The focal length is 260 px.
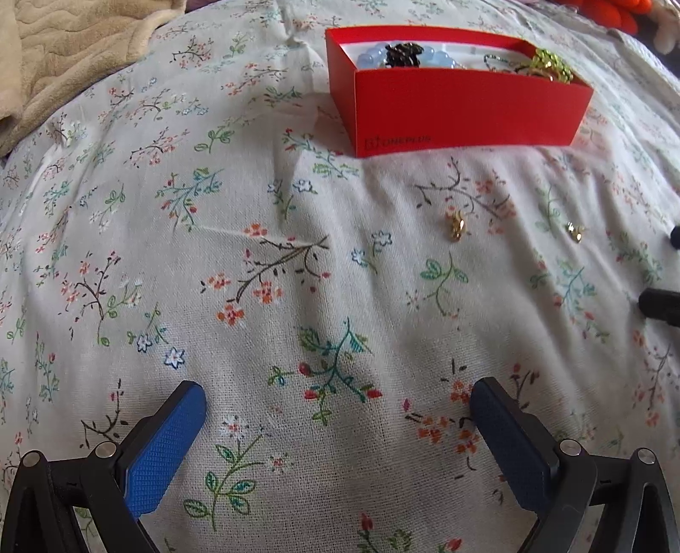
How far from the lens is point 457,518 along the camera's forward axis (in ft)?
0.274

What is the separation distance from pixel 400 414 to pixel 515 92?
0.190 metres

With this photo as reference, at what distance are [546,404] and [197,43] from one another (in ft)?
1.544

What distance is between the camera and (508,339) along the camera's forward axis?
0.392ft

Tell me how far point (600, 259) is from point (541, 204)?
5.0cm

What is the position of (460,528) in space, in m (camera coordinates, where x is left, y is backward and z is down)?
(-0.043, -0.081, 0.088)

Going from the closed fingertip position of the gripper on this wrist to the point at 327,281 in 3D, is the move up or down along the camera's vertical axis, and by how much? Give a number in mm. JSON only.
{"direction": "up", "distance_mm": 36}

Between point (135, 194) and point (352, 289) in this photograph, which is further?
point (135, 194)

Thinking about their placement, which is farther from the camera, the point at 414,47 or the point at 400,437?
the point at 414,47

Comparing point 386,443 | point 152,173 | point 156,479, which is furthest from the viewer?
point 152,173

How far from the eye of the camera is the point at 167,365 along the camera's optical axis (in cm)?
11.7

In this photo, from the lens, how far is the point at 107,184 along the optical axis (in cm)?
18.5

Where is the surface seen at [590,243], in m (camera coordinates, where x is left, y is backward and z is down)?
(-0.150, -0.142, -0.026)

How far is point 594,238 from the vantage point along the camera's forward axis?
0.143 meters

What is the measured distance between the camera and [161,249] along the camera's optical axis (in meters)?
0.147

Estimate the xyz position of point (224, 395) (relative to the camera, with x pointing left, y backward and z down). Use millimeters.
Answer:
(46, -111, 43)

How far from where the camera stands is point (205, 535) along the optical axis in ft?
0.261

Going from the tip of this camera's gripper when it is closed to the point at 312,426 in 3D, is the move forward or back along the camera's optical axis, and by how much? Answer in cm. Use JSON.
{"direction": "back", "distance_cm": 2.5}

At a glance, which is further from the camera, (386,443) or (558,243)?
(558,243)

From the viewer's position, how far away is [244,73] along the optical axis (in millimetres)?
231

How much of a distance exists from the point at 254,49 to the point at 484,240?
33.0 centimetres

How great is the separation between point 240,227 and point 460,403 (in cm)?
12.9

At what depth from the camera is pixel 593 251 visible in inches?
5.48

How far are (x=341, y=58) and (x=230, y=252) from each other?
13.1cm

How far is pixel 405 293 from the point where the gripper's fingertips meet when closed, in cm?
4.2

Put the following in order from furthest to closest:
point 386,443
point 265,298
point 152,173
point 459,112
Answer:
1. point 152,173
2. point 459,112
3. point 265,298
4. point 386,443

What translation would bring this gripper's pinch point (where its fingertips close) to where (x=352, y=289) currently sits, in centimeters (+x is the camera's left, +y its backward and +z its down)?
(-0.5, -0.1, -3.3)
